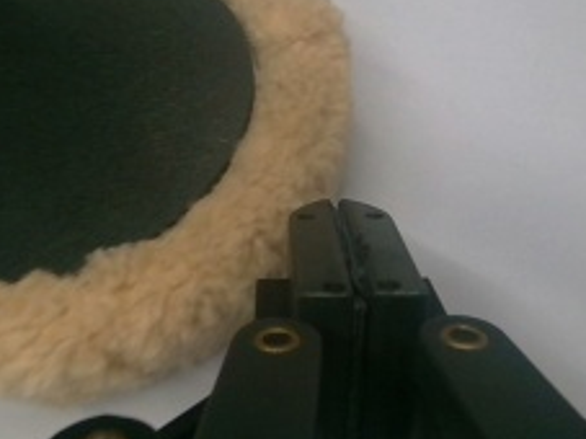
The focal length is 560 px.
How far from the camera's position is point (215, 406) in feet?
0.20

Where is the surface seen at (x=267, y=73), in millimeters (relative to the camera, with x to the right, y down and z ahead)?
(-6, -36, 138)

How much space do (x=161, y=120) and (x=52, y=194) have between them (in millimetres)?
31

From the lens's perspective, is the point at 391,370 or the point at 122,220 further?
the point at 122,220

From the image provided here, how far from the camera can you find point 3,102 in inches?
5.71

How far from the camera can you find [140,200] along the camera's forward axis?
0.12 metres

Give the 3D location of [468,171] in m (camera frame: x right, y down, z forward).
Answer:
(0.044, -0.012, 0.142)

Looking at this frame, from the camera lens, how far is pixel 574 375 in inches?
4.69

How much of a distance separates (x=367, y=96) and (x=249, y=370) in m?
0.10

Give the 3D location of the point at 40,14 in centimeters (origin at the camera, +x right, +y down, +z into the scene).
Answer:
(-7.4, -6.0, 16.2)

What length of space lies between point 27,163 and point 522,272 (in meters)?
0.12

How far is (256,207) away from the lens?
0.11 m

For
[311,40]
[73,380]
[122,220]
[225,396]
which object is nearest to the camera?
[225,396]

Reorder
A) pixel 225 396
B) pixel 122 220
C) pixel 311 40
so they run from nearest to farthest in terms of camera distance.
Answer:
pixel 225 396, pixel 122 220, pixel 311 40

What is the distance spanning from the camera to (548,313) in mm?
125

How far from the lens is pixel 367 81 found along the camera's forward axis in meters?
0.16

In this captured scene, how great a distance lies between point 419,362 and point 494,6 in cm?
13.0

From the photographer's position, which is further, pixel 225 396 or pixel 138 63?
pixel 138 63

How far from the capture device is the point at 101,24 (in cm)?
15.9

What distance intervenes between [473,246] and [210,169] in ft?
0.21

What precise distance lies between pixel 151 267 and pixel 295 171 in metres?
0.04

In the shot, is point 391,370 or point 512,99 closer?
point 391,370

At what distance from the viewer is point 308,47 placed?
140 mm
